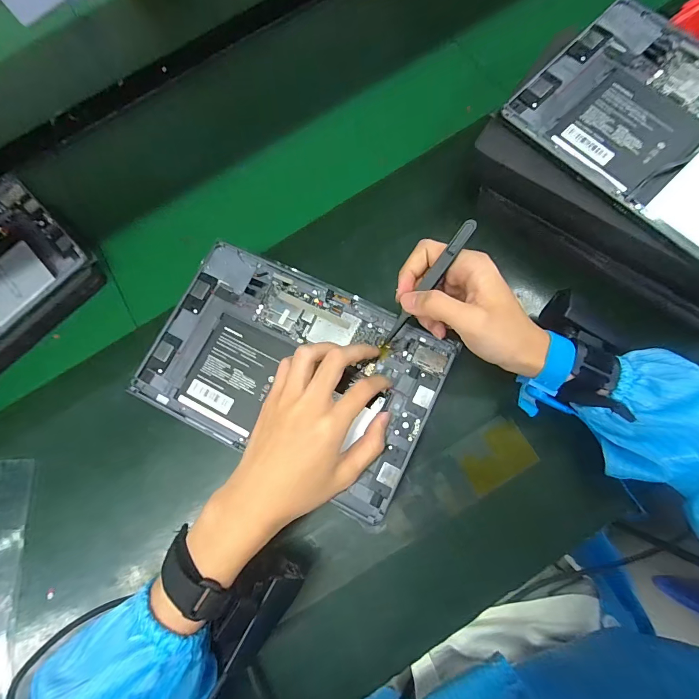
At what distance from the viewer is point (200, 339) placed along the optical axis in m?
0.34

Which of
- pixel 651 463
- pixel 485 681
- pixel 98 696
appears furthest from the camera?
pixel 485 681

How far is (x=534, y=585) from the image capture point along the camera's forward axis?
405 millimetres

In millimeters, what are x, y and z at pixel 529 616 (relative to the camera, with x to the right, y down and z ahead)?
(179, 264, 354)

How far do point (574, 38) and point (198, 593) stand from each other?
21.26 inches

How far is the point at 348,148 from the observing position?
437 mm

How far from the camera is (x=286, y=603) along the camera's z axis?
1.027 ft

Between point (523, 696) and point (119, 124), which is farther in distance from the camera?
point (119, 124)

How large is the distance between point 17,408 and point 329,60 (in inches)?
23.65

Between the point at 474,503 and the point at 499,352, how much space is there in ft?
0.48

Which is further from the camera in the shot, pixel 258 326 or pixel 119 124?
pixel 119 124

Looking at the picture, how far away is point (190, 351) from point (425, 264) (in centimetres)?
22.7

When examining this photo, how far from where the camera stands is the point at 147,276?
40.7cm

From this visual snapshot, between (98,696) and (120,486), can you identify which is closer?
(98,696)

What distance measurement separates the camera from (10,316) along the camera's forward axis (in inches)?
14.95

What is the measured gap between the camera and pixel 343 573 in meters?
0.31

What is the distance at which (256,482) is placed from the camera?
258mm

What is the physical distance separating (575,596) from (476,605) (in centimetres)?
14.7

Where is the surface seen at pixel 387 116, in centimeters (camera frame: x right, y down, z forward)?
(4.7, -28.9, 44.0)

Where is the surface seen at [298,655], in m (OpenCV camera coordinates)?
(-0.042, 0.257, 0.304)

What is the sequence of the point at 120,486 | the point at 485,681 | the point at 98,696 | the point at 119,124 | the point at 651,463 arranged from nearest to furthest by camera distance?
the point at 98,696 < the point at 651,463 < the point at 485,681 < the point at 120,486 < the point at 119,124

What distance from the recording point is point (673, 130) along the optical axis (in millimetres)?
289

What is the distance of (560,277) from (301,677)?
17.12 inches
